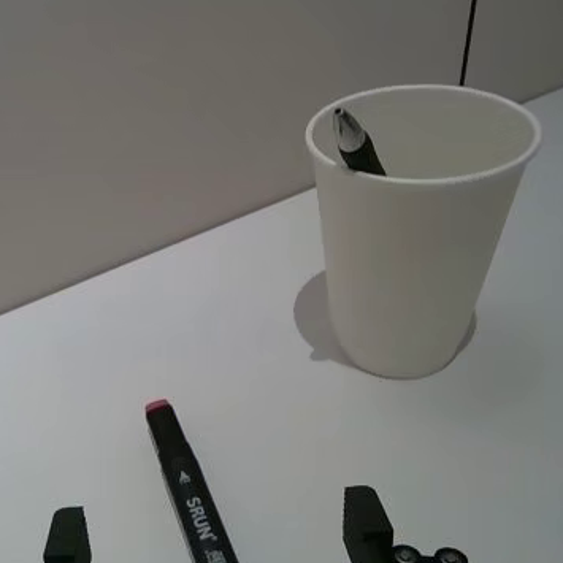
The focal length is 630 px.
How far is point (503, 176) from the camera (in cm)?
21.6
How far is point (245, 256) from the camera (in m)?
0.38
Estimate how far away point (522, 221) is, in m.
0.38
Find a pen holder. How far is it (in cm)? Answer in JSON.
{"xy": [408, 233], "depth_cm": 23.0}
